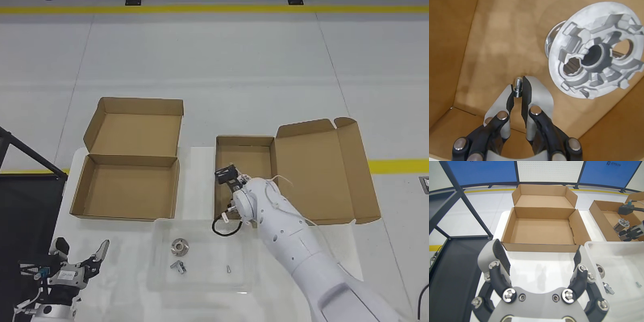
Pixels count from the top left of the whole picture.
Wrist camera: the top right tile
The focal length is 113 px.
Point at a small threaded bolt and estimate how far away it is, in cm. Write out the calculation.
Position in the image: (517, 89)
Edges: (516, 97), (518, 77)
Span in the image = √((518 - 516)² + (97 - 77)²) = 20 px
True span ≈ 2.3 cm
Distance from the camera = focal length × true span / span in the image = 113 × 2.3 / 20 = 13.0 cm
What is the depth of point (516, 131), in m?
0.172
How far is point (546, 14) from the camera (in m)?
0.105
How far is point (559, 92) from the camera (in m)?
0.144
